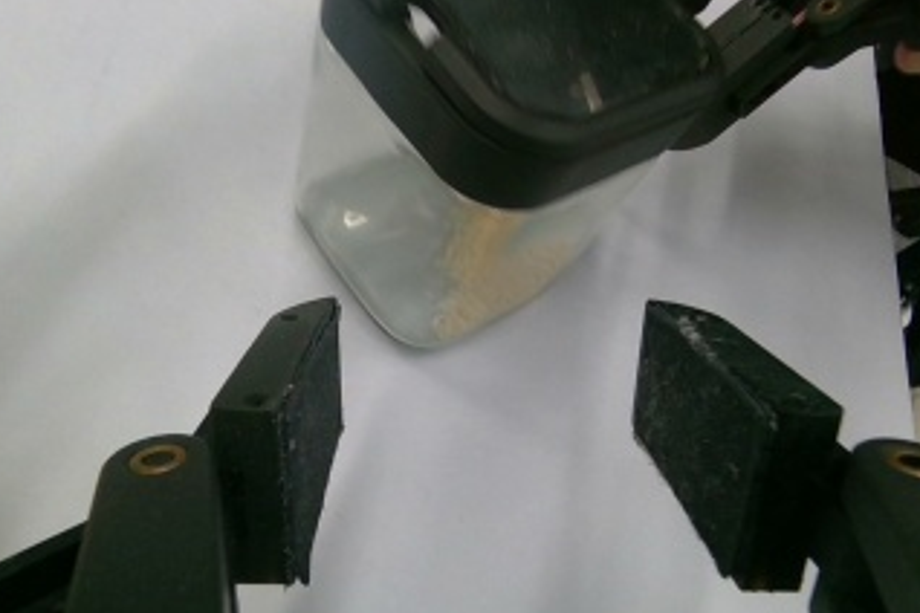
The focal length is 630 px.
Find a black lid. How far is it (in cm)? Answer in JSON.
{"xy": [542, 85], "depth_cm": 11.6}
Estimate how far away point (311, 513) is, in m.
0.086
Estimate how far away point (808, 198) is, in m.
0.273
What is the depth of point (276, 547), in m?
0.076
